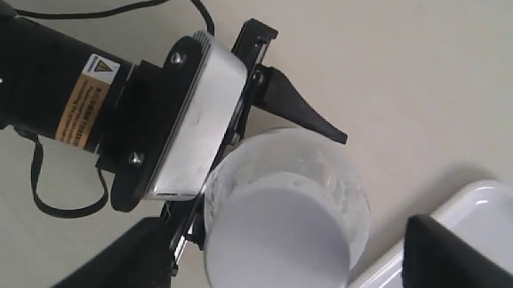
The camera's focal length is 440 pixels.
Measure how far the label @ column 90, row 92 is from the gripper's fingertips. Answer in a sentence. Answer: Distance is 6.6 in.
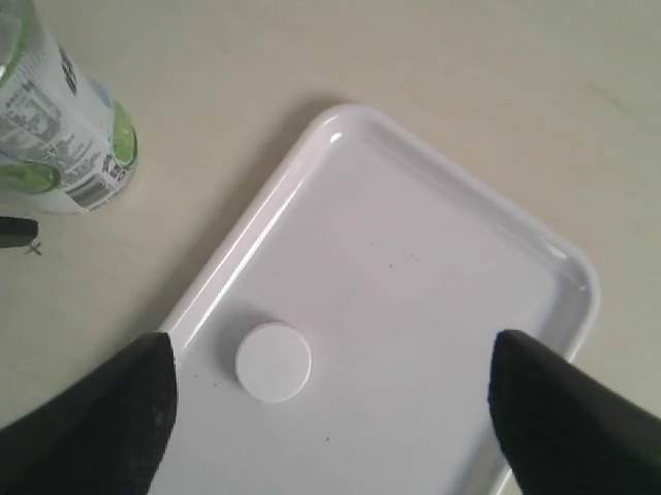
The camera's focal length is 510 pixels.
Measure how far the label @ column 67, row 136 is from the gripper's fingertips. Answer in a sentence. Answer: Distance is 6.0 in.
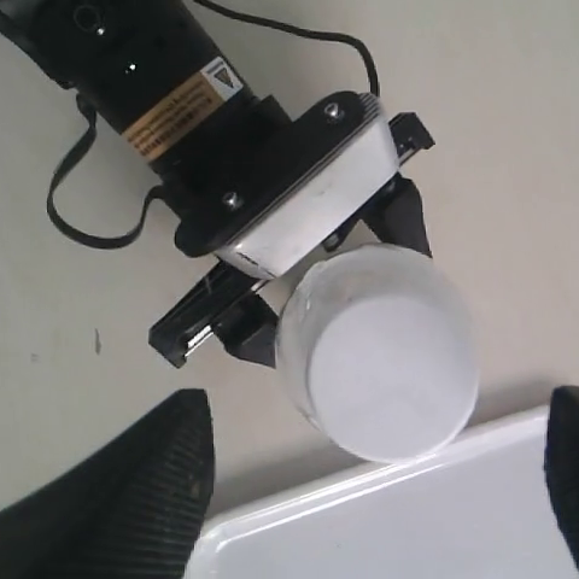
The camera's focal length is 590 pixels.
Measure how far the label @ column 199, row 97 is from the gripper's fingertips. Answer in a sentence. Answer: Distance is 7.0 in.
